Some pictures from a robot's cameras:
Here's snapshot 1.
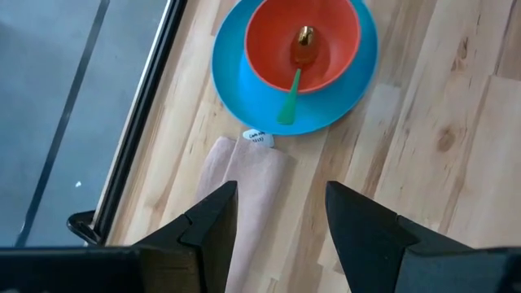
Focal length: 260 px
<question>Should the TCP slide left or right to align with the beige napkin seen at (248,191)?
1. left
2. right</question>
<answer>1</answer>
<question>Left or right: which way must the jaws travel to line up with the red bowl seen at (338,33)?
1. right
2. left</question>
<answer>1</answer>
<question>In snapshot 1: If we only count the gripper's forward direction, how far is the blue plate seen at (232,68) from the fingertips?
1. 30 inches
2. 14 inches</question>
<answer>2</answer>
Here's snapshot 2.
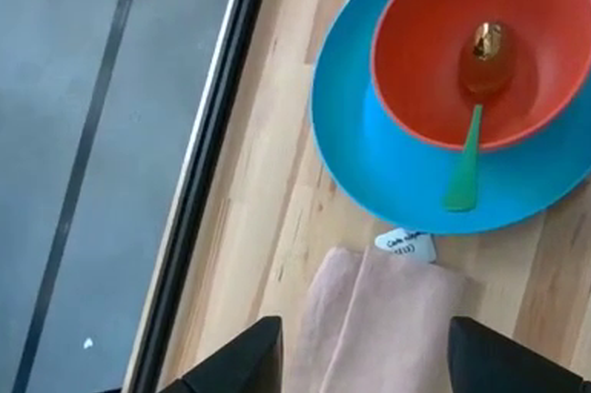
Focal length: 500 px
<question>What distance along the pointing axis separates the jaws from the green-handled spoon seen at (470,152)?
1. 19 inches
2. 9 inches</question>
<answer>2</answer>
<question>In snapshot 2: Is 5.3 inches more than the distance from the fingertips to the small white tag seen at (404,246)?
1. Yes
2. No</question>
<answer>2</answer>
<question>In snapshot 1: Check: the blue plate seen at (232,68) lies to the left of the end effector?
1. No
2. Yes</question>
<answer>2</answer>
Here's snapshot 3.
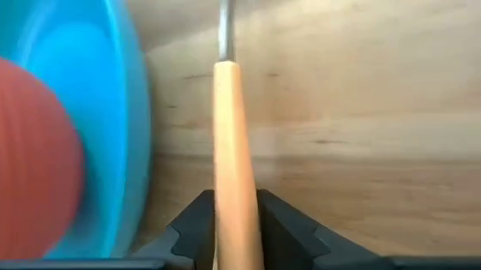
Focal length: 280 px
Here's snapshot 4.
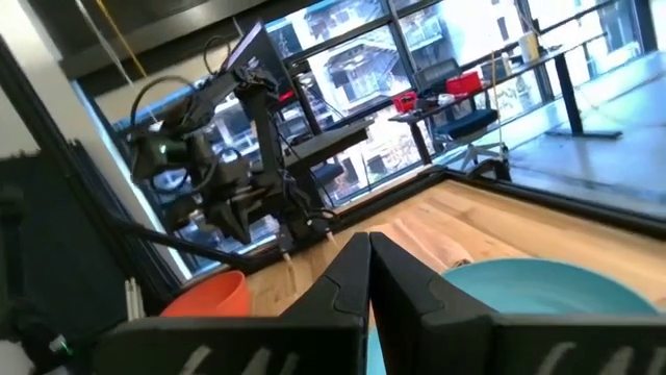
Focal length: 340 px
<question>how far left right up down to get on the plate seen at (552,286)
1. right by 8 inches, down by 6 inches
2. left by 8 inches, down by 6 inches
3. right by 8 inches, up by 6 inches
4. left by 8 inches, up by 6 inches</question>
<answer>1</answer>
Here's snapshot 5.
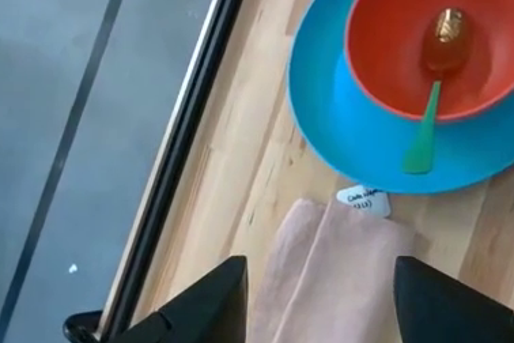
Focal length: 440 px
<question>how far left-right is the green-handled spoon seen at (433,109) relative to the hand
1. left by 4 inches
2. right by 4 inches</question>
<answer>2</answer>
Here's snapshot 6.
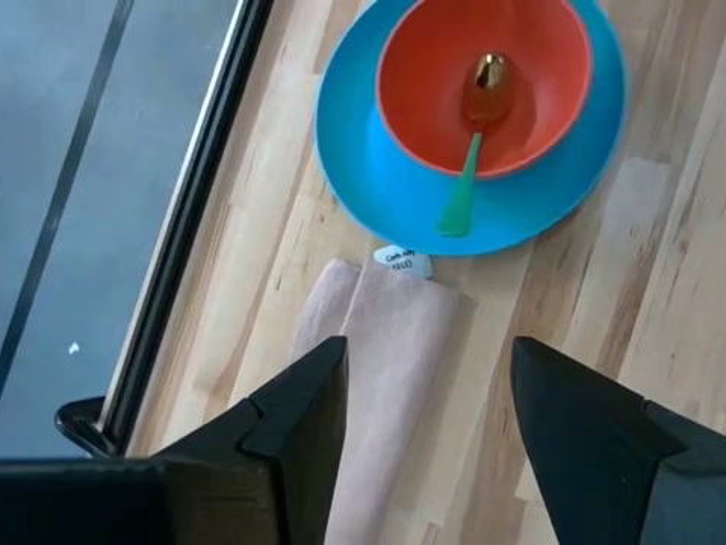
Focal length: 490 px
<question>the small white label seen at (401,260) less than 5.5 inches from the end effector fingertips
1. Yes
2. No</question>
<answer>2</answer>
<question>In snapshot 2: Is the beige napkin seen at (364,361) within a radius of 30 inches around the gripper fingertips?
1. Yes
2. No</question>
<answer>1</answer>
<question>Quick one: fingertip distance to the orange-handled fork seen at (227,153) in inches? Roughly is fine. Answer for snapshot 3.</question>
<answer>1 inch</answer>
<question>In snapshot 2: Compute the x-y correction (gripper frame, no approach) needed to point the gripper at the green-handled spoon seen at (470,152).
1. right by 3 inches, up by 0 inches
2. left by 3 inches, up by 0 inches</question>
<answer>1</answer>
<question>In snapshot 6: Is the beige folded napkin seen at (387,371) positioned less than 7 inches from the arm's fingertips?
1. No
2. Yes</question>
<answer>1</answer>
